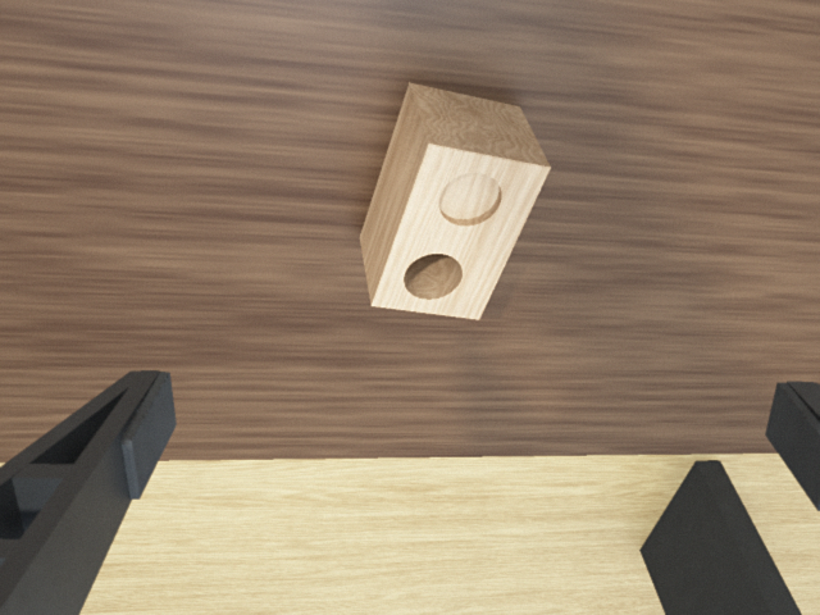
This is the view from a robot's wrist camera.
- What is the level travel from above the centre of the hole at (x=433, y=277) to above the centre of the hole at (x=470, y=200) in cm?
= 4.0
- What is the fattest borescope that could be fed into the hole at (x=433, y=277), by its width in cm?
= 2.5
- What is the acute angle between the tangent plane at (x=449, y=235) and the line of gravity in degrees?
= 90
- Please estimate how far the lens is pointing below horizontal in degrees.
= 47
